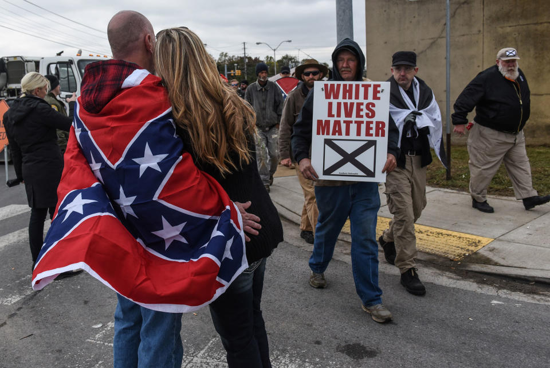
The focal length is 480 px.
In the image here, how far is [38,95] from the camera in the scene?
15.1 ft

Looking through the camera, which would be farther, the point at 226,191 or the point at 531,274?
the point at 531,274

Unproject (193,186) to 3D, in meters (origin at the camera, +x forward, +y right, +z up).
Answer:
(1.81, -0.31, -0.01)

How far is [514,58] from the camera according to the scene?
5.75 meters

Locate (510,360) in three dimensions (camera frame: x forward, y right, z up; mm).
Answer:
(3010, 1472, -1105)

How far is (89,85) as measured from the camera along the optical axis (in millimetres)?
1847

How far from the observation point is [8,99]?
14.2m

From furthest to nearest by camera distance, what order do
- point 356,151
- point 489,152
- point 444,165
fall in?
point 489,152 > point 444,165 > point 356,151

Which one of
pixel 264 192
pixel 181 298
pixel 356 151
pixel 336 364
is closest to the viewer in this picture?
pixel 181 298

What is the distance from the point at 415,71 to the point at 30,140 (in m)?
3.69

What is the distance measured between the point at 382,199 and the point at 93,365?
501 cm

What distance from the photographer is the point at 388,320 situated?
3.57 m

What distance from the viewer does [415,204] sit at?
4305 millimetres

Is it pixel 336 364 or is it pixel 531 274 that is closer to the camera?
pixel 336 364

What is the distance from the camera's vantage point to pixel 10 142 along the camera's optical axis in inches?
190

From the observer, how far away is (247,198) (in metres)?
2.11

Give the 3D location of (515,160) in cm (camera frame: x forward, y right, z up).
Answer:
(610, 305, 30)

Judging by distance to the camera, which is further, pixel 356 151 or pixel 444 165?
pixel 444 165

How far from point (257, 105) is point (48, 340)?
5.55 meters

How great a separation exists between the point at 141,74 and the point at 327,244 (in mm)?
2595

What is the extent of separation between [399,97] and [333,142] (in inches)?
34.2

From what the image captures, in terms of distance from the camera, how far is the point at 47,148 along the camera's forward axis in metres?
4.79

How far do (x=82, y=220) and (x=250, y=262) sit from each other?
0.70 m
